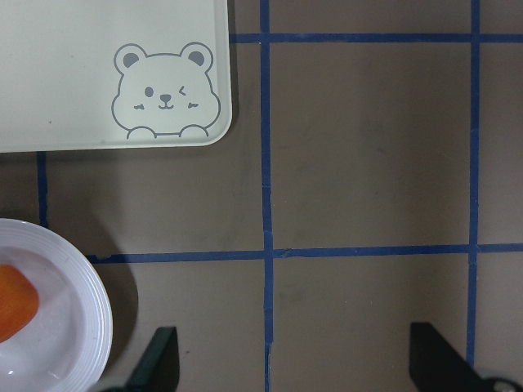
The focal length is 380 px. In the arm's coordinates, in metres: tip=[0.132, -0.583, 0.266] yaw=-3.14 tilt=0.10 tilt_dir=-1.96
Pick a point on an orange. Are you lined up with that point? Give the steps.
Orange: pixel (19, 294)
Going straight down, the gripper lands at: (266, 247)
Offset right in the picture ≈ -0.245 m
Offset up in the picture ≈ -0.035 m
Picture right, in the arm's axes = (cos(yaw), sin(yaw)) = (cos(-3.14), sin(-3.14)) = (-1.000, -0.002)
Picture up, in the arm's axes = (-sin(yaw), cos(yaw)) = (0.002, -1.000)
Move = offset right × picture right + offset up × picture up = -0.245 × (-1.000, -0.002) + (-0.035) × (0.002, -1.000) = (0.245, 0.035) m
New position = tip + move = (0.132, -0.583) + (0.245, 0.035) = (0.377, -0.548) m
Length of the move = √(0.245² + 0.035²) = 0.247 m
Lined up (within 0.02 m)? 0.247 ≥ 0.02, so no
